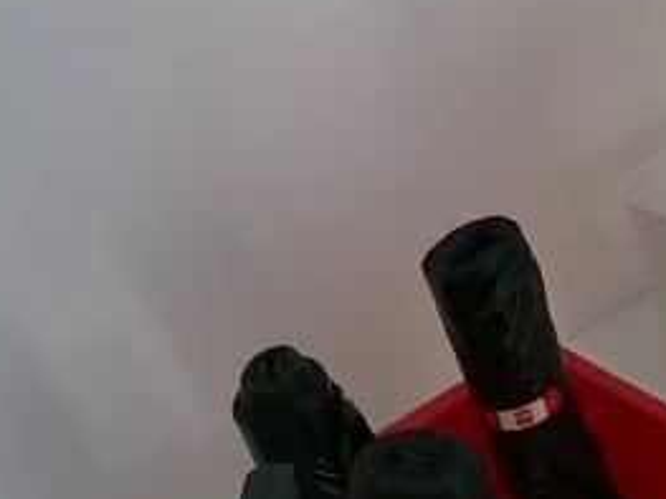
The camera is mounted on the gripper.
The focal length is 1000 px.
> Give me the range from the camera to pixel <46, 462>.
51.3 cm
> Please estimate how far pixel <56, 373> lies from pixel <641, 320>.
33.7 cm
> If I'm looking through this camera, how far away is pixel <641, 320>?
60.6 cm
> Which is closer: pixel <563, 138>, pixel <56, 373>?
pixel <56, 373>
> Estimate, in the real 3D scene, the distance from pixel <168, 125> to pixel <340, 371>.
16.7 cm
